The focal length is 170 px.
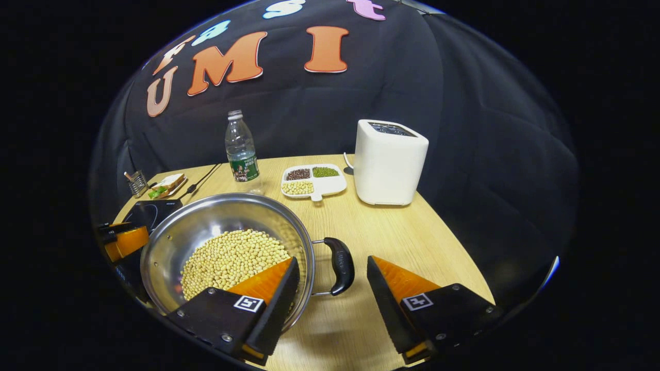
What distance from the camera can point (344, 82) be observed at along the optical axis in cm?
49.8

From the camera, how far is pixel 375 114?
0.583 meters

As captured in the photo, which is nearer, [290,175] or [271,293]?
[271,293]

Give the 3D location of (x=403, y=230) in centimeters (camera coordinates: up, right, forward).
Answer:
(-8.3, 13.0, 26.5)

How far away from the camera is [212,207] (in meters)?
0.228

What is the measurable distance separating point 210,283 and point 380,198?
0.339 metres

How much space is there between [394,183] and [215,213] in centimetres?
33.0

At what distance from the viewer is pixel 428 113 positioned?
544mm

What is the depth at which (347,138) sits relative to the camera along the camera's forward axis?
639 mm

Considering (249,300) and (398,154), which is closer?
(249,300)

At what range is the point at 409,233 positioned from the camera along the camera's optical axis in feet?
0.843

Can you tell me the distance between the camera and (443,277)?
0.540ft

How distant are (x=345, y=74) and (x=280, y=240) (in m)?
0.642

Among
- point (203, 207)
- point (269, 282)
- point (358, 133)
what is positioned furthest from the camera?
point (358, 133)

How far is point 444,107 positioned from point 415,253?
69.3 centimetres

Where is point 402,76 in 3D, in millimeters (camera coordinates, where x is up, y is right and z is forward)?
(522, 295, 467)

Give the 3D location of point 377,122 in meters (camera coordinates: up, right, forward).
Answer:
(0.198, 0.124, 0.388)

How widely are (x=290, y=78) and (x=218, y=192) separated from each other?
509 millimetres

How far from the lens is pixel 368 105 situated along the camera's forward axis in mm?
562

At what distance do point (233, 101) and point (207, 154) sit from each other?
0.284 meters

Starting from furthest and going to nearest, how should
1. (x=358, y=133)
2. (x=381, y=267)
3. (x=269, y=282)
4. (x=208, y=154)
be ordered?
(x=208, y=154) → (x=358, y=133) → (x=381, y=267) → (x=269, y=282)

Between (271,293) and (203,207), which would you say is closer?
(271,293)

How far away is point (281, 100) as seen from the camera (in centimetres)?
51.4
